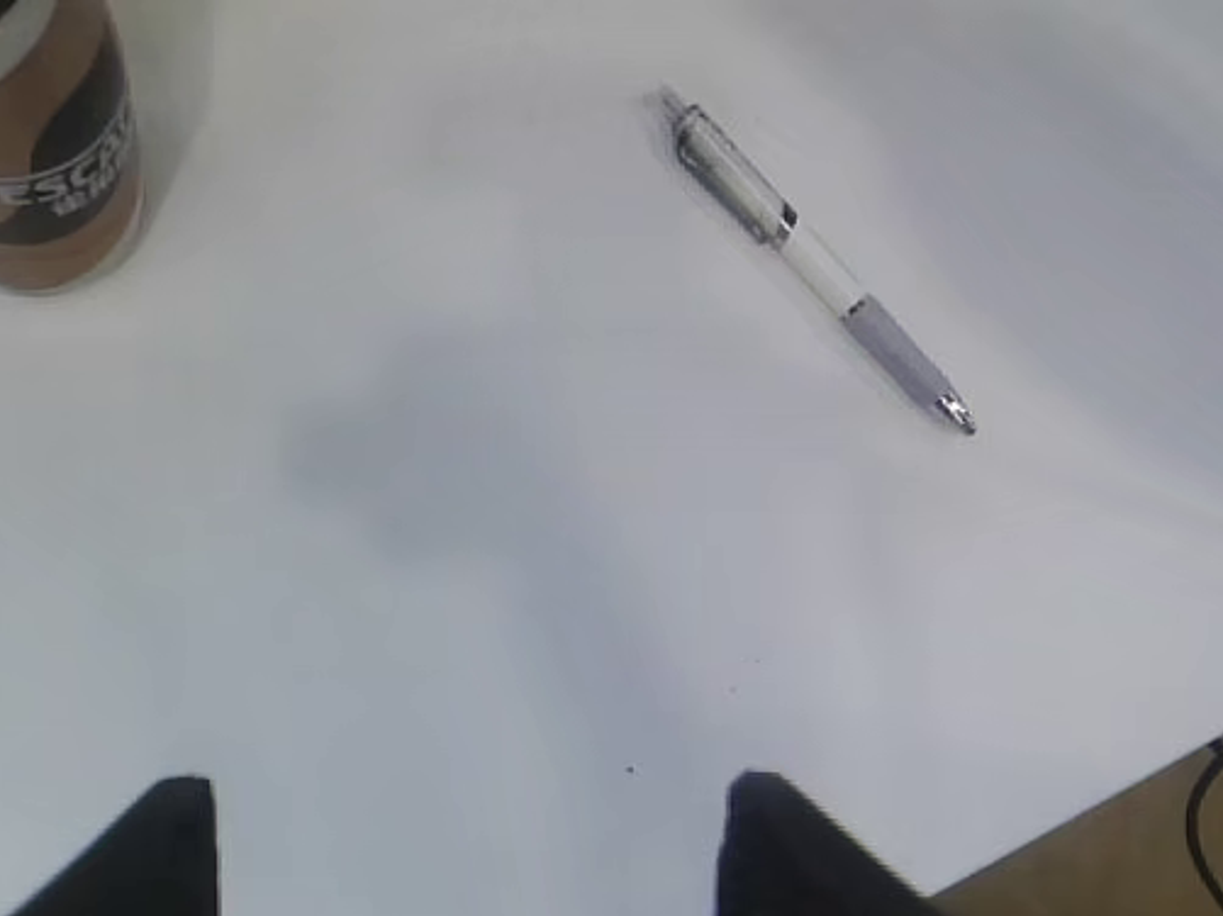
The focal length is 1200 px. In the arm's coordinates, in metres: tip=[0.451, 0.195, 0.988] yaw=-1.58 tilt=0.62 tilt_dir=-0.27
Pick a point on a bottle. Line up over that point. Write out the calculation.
Bottle: pixel (1, 96)
Going straight down, the gripper lands at: (313, 836)
Offset right in the picture ≈ -0.079 m
Offset up in the picture ≈ 0.154 m
Picture right, in the arm's axes = (cos(yaw), sin(yaw)) = (cos(-1.58), sin(-1.58)) = (-0.009, -1.000)
Picture up, in the arm's axes = (-sin(yaw), cos(yaw)) = (1.000, -0.009)
Move = offset right × picture right + offset up × picture up = -0.079 × (-0.009, -1.000) + 0.154 × (1.000, -0.009) = (0.155, 0.078) m
New position = tip + move = (0.451, 0.195) + (0.155, 0.078) = (0.606, 0.273) m
Distance to move = √(0.155² + 0.078²) = 0.174 m
Already lined up (within 0.02 m)? 0.174 ≥ 0.02, so no
